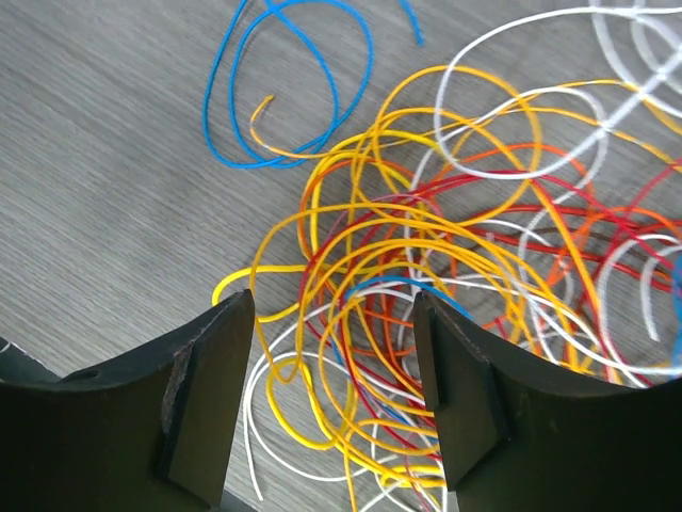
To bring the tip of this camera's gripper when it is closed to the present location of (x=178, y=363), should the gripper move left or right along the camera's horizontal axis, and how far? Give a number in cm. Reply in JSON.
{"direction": "left", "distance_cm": 3.1}

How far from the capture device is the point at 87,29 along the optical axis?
216mm

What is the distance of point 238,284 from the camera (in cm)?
22.3

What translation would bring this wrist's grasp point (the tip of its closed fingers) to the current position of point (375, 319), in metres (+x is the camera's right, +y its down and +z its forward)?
(0.020, 0.015, 0.065)

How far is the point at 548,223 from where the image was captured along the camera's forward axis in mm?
202

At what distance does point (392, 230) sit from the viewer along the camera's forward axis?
0.204 metres

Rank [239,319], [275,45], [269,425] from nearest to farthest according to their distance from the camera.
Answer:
[239,319] < [275,45] < [269,425]

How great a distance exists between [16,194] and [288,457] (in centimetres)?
21.0

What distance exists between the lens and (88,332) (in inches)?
9.21

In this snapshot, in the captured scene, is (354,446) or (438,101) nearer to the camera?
(438,101)

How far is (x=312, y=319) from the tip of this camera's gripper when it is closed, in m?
0.074

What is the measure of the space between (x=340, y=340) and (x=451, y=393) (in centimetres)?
9.8

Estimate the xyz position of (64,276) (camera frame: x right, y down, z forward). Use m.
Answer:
(-0.156, 0.012, 0.232)

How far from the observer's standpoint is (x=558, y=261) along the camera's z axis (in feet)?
0.657

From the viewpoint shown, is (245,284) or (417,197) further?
(245,284)

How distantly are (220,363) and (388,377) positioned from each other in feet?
0.423

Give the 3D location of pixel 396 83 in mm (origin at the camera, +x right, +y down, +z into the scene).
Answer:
(27, -84, 204)

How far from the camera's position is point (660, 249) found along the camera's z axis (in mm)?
197

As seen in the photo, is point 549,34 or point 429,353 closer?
point 429,353

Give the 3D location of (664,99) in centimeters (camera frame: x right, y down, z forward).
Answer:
(15.1, -7.3, 19.4)

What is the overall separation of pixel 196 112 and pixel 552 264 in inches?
7.72

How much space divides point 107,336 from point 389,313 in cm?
15.9

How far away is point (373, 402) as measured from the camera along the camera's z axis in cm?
21.6

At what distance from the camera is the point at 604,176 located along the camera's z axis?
0.199 meters

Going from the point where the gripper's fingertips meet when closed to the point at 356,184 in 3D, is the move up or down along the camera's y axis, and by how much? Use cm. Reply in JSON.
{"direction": "up", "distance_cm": 5.0}

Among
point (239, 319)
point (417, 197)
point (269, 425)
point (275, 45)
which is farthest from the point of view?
point (269, 425)

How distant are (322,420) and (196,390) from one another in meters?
0.142
